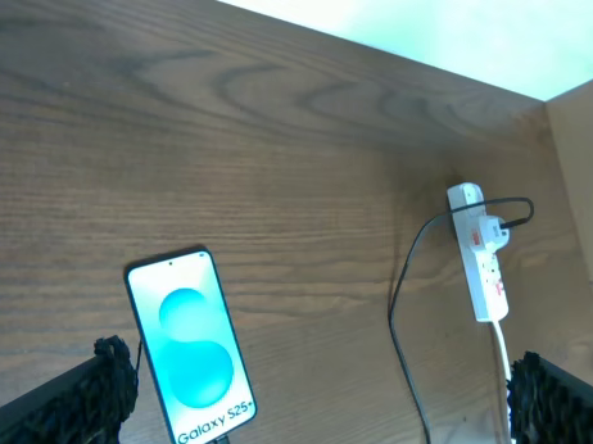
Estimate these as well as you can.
When adding a border on one side to centre the phone seen at 172,280, which side gets the border, right or left?

left

Approaching the white adapter seen at 483,238 to sweep it over to the phone seen at 172,280: come at it from the right or left, in camera terms?

right

Suppose the lens is sharp at the distance of the phone seen at 172,280. Is the white adapter seen at 483,238 blurry from being behind the focus or in front of the focus?

behind the focus

With view-space z negative in front of the camera, would the phone seen at 172,280 or the white adapter seen at 483,238 have a z of smaller magnitude? Answer the white adapter seen at 483,238 or the phone seen at 172,280.

the phone

